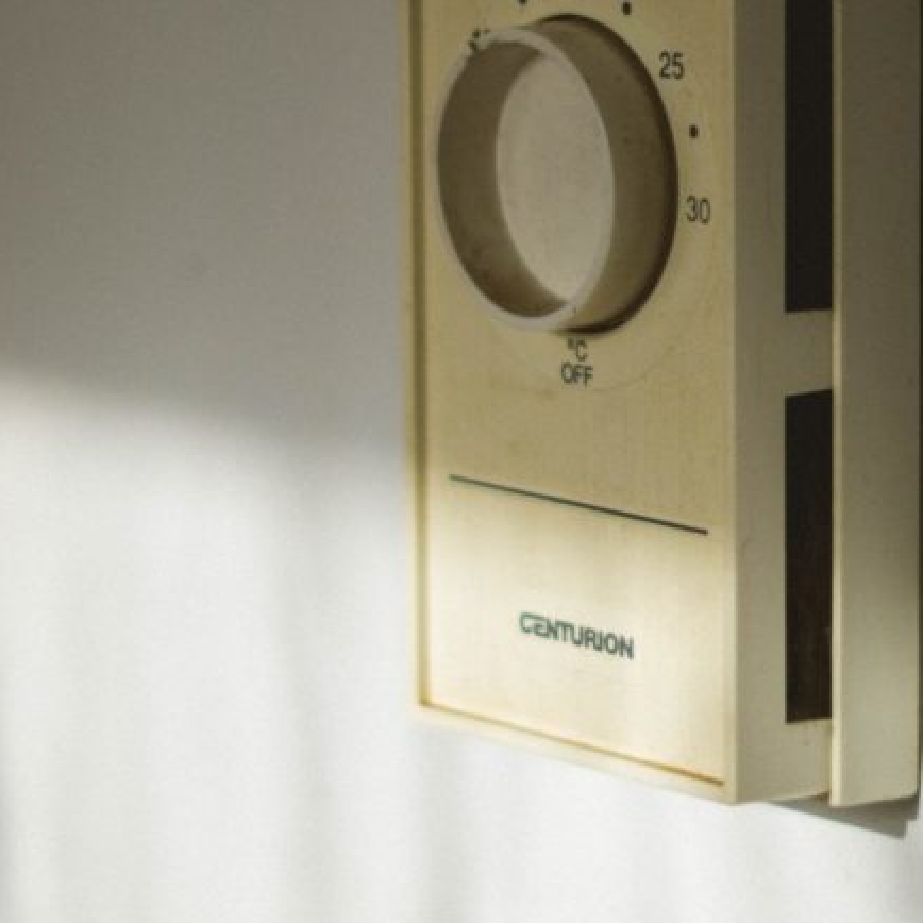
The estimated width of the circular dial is 0.041 meters.
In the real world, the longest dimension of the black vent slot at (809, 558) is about 0.043 meters.
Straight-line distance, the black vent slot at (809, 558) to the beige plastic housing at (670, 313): 0.038 meters.
